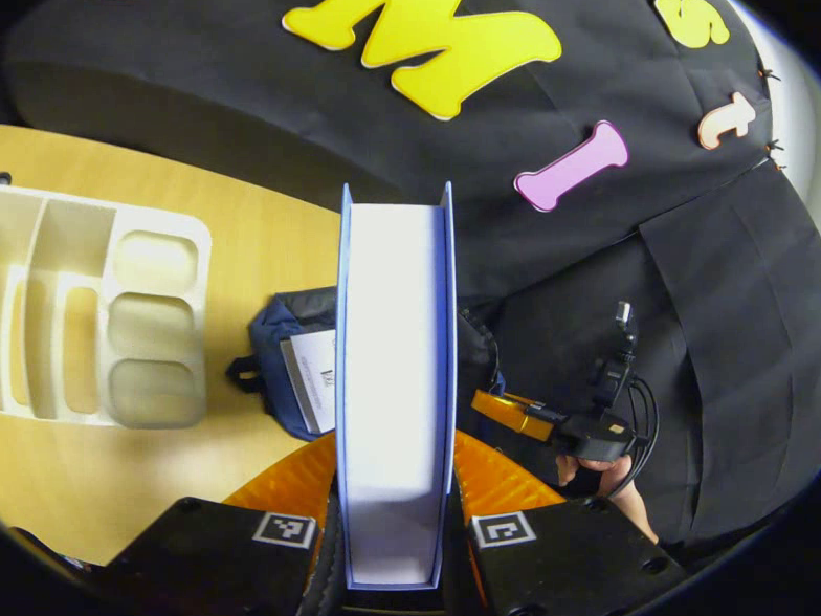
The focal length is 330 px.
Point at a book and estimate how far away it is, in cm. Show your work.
Location: (395, 258)
Opposite edges: (335, 388), (456, 388)
Apparent size = 456 - 335 = 121 px
Real size ~ 4.3 cm
Distance from the camera = focal length * real size / apparent size = 330 * 4.3 / 121 = 11.7 cm
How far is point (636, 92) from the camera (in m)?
0.369
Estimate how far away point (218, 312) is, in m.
0.457
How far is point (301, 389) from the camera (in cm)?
42.1
